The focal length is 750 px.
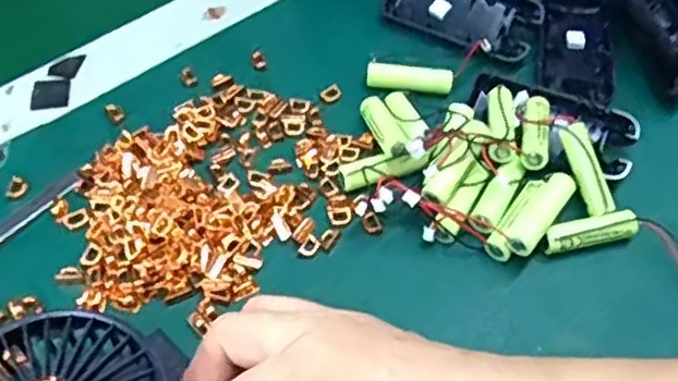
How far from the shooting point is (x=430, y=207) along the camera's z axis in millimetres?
376

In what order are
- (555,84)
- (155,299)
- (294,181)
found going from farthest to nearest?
1. (555,84)
2. (294,181)
3. (155,299)

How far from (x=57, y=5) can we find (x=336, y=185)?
0.900 metres

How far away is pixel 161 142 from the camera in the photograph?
0.411 m

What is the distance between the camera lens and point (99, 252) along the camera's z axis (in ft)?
1.232

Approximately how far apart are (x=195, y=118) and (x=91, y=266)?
0.103 meters

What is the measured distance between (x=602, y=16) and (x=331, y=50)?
17.2 centimetres

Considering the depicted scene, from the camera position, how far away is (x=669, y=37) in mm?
451

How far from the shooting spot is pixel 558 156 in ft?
1.317

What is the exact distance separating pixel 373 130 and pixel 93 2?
888 millimetres

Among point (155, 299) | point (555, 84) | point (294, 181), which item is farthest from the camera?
point (555, 84)

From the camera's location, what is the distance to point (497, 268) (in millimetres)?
377

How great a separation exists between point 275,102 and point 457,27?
13.1cm

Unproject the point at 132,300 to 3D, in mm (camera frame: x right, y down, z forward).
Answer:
(-98, 53, 360)

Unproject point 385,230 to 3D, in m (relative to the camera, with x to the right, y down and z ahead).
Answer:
(0.024, 0.021, 0.389)

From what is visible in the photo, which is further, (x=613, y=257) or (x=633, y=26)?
(x=633, y=26)

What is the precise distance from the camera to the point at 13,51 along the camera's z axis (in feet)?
3.737

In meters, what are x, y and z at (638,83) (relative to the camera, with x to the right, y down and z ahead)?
(0.184, -0.066, 0.449)

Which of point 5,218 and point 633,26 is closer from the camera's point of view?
point 5,218

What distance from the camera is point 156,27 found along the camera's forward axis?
479mm

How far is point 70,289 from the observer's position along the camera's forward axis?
36.5cm

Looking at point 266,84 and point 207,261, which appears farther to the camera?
point 266,84

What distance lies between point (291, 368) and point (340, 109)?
215mm
